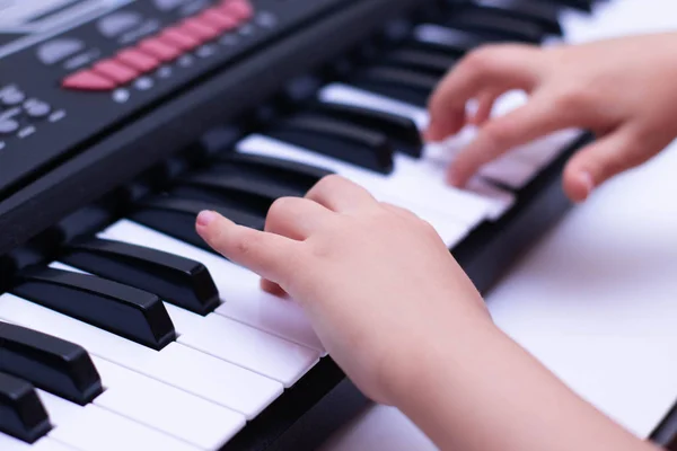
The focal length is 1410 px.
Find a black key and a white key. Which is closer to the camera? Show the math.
Black key: at (100, 304), depth ≈ 55.3 cm
White key: at (386, 186), depth ≈ 65.4 cm
Compare the depths: 55.3 < 65.4
Answer: black key
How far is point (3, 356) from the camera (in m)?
0.527
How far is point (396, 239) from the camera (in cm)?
55.8
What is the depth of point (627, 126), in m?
0.659
